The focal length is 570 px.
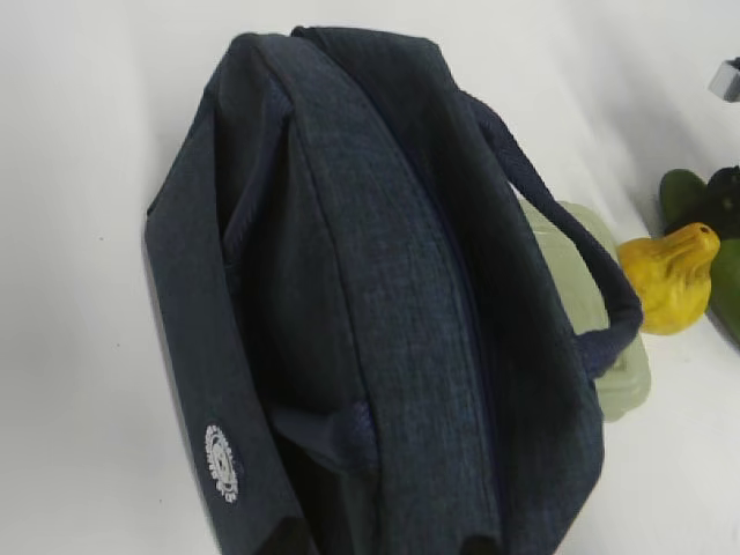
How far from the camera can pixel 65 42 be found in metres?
0.378

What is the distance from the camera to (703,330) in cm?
42.2

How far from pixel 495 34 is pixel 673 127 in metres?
0.182

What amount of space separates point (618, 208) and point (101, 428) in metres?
0.410

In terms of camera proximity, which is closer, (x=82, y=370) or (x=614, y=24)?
(x=82, y=370)

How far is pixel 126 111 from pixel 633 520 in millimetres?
425

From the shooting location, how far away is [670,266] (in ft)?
1.283

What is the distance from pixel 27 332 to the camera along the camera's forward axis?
33.3 centimetres

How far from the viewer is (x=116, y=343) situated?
0.342 meters

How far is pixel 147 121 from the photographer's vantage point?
1.231ft

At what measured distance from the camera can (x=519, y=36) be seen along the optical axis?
487mm

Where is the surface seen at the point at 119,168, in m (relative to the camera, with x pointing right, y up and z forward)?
(-0.162, 0.061, 0.365)

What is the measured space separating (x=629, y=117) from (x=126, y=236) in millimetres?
418

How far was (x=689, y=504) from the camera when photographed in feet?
1.271

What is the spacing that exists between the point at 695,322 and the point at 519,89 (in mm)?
225

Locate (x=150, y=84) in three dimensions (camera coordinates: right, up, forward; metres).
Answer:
(-0.148, 0.119, 0.382)

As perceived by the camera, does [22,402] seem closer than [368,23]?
Yes

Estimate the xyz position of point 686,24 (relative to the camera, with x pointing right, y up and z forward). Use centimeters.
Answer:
(30.2, 23.1, 55.2)

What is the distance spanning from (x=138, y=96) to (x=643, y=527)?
437 millimetres

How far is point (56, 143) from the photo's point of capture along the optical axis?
361 millimetres

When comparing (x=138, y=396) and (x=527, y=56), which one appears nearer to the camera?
(x=138, y=396)
